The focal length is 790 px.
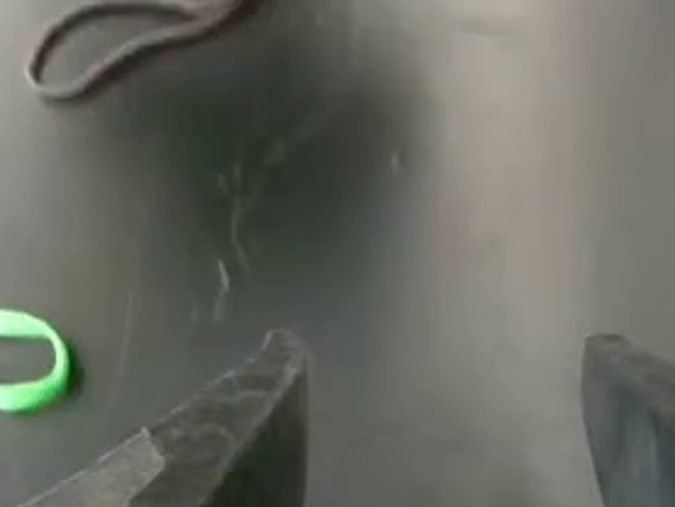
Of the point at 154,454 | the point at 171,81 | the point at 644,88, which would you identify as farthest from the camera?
the point at 171,81

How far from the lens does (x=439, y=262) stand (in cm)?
20.5

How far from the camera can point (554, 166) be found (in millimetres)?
210

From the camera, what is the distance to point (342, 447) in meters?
0.19

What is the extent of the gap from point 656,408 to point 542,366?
109 mm

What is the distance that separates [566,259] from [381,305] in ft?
0.16

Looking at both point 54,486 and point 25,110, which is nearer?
point 54,486

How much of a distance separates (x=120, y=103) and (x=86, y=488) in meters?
0.19

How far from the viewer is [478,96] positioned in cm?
22.3

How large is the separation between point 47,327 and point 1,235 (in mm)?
37

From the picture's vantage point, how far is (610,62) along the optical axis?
8.66 inches

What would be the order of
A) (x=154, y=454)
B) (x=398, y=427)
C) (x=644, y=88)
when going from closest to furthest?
(x=154, y=454) → (x=398, y=427) → (x=644, y=88)

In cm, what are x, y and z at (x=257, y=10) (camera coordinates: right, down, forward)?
(-2.5, -7.6, 24.8)

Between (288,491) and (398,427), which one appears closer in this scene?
(288,491)

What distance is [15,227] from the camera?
0.23 meters

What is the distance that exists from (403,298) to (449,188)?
3.4 centimetres

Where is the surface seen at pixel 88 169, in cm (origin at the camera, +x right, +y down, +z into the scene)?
(-7.3, -2.5, 23.5)

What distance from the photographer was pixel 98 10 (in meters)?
0.26

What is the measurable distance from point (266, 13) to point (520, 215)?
0.10m

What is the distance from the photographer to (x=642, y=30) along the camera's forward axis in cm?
22.2

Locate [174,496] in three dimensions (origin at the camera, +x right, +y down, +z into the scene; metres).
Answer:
(-0.013, 0.019, 0.064)

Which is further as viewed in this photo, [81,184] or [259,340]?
[81,184]

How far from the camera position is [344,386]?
195 mm
